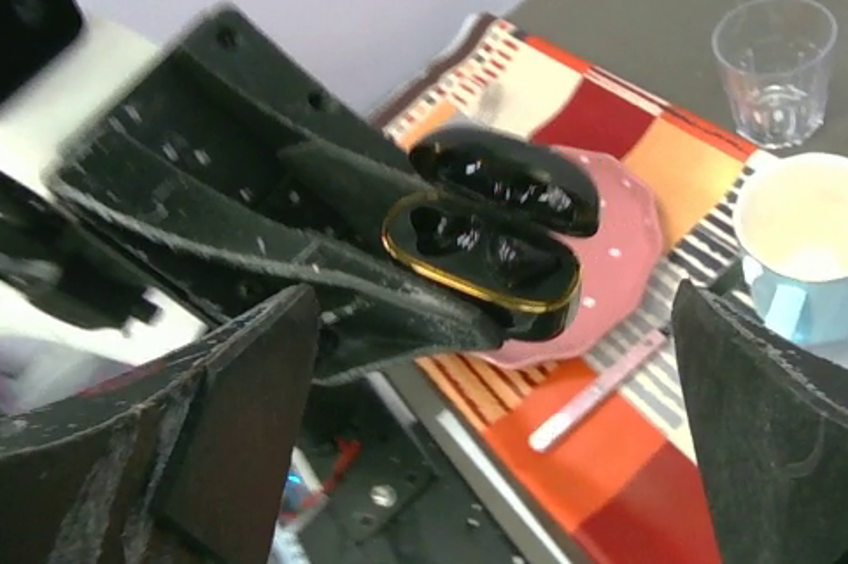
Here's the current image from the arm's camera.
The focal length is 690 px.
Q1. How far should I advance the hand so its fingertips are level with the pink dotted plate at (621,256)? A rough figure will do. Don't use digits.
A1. twenty-two centimetres

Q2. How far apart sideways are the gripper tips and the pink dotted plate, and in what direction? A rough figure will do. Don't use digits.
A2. right: eight centimetres

